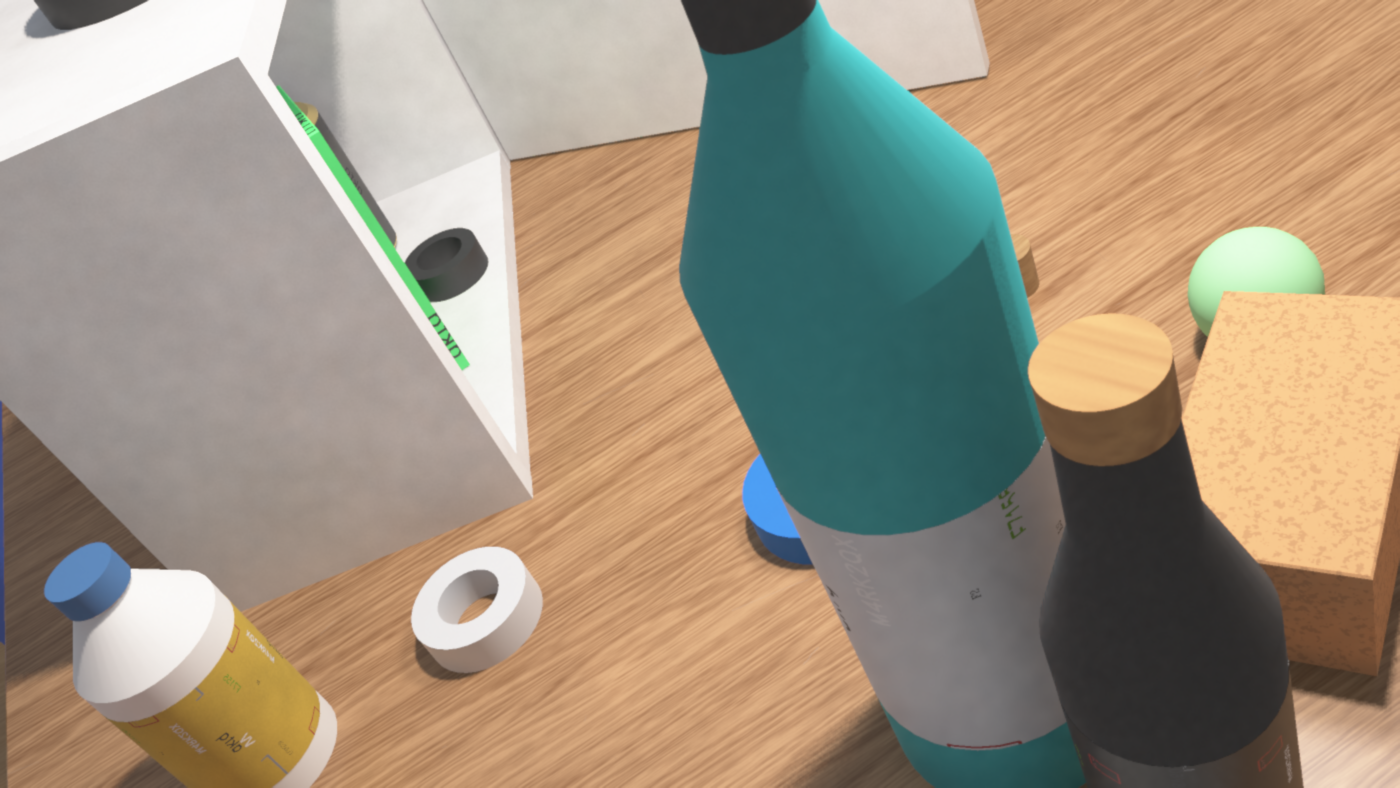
<question>What's the spatial distance between the bottle near (1152, 582) and the box near (1307, 459)? (in millimetres)</question>
<answer>187 millimeters</answer>
<question>The spot at pixel (1231, 126): less than 380 millimeters from camera? Answer yes or no.</question>
<answer>no</answer>
<question>Check whether the distance from the camera to the box near (1307, 459) exceeds 200 millimeters. Answer yes or no.</question>
<answer>yes</answer>
<question>Estimate the true distance between the spot at pixel (1223, 562) and the spot at pixel (352, 146). (in millimetres)</question>
<answer>747 millimeters</answer>
